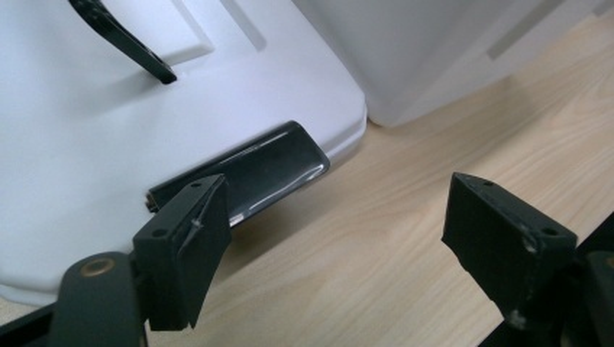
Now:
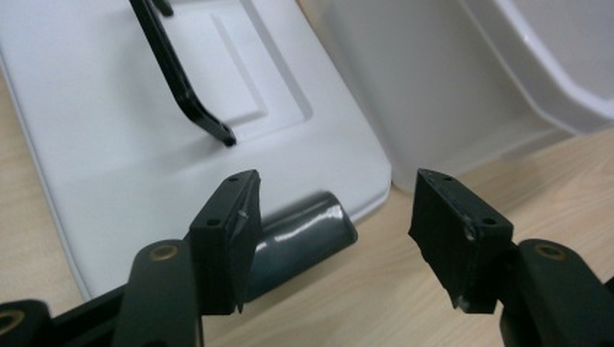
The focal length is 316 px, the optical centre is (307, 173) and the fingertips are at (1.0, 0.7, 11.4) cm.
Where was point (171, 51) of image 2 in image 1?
out of view
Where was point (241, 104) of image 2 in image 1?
[179, 39]
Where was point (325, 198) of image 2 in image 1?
[288, 128]
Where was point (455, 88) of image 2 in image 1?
out of view
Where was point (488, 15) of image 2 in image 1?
out of view
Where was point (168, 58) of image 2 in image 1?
out of view
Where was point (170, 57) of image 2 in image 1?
out of view
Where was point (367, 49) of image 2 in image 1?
out of view
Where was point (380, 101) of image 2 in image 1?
[342, 24]
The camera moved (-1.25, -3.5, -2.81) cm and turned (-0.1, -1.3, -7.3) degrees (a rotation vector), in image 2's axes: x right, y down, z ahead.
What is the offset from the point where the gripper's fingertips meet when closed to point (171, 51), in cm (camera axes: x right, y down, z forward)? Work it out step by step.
In image 1: out of view, so can't triangulate
Depth: about 13.8 cm
Right of the camera = (x - centre x) * depth / focal length = (171 - 307) * 13.8 / 316 = -5.9 cm
Down from the camera = (y - centre y) * depth / focal length = (51 - 173) * 13.8 / 316 = -5.3 cm
Offset = (right, down, depth) - fingertips = (-5.9, -5.3, 13.8) - (1.0, 0.7, 11.4) = (-6.9, -6.0, 2.4) cm
Is that point where the fingertips would close? no
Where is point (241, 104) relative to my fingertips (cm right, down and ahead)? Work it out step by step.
In image 1: (179, 39)
Lens distortion: small
With the camera's turn undone = (179, 39) rotated by (0.1, 1.3, 7.3) degrees = (205, 25)
Disparity in y = 25 - 104 = -79 px
Pixels from centre = 25 - 173 = -148 px
Depth = (focal length * move down - pixels from centre * move ahead) / disparity = (316 * (-3.5) - (-148) * (-2.81)) / (-79) = (-1106 - 415.88) / (-79) = -1521.88 / (-79) = 19.3 cm
Right of the camera = (x - centre x) * depth / focal length = (241 - 307) * 19.3 / 316 = -4.0 cm
Down from the camera = (y - centre y) * depth / focal length = (104 - 173) * 19.3 / 316 = -4.2 cm
Offset = (right, down, depth) - fingertips = (-4.0, -4.2, 19.3) - (1.0, 0.7, 11.4) = (-5.0, -4.9, 7.9) cm
Is that point where the fingertips would close? no
